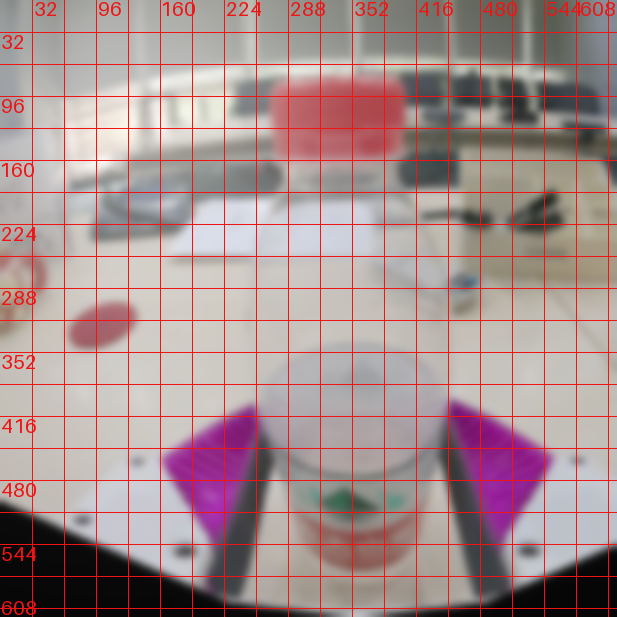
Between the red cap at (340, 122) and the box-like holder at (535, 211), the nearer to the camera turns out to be the red cap.
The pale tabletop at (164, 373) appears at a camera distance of 13.8 in.
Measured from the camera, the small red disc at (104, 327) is 16.4 in away.
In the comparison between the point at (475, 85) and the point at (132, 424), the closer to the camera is the point at (132, 424).
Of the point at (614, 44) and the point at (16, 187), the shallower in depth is the point at (16, 187).
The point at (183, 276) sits 20.0 in from the camera.
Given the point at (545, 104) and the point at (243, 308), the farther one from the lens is the point at (545, 104).
